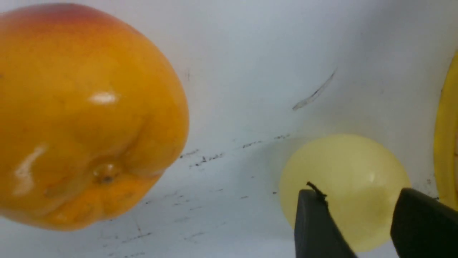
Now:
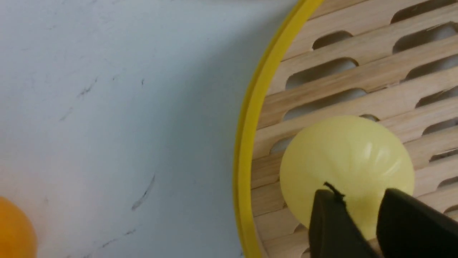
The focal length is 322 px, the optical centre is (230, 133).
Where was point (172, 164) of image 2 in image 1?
[362, 63]
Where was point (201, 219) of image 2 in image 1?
[375, 140]
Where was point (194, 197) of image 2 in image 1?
[376, 110]
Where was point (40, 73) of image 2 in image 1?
out of view
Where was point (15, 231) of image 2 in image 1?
[179, 95]
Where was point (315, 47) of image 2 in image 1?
out of view
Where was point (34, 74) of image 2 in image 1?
out of view
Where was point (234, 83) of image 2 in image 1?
out of view
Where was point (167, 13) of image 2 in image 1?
out of view
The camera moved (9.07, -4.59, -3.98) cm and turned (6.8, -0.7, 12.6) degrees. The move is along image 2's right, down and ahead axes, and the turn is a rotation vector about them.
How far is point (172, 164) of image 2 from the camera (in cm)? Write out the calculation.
Match in image 1: (362, 63)
Lens distortion: small
Corrected for the turn = (362, 63) rotated by (-6.8, 0.7, -12.6) degrees = (349, 75)
Parallax in x = 349 − 172 = 177 px
Pixels from centre = 349 − 230 = 119 px
Depth = (focal length × move right − pixels from centre × move ahead) ÷ parallax = (322 × 9.07 − 119 × (-3.98)) ÷ 177 = (2920.54 − (-473.62)) ÷ 177 = 3394.16 ÷ 177 = 19.2 cm
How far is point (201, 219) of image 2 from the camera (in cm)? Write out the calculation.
Match in image 1: (375, 140)
Lens distortion: small
Corrected for the turn = (375, 140) rotated by (-6.8, 0.7, -12.6) degrees = (383, 146)
Parallax in x = 383 − 201 = 182 px
Pixels from centre = 383 − 230 = 153 px
Depth = (focal length × move right − pixels from centre × move ahead) ÷ parallax = (322 × 9.07 − 153 × (-3.98)) ÷ 182 = (2920.54 − (-608.94)) ÷ 182 = 3529.48 ÷ 182 = 19.4 cm
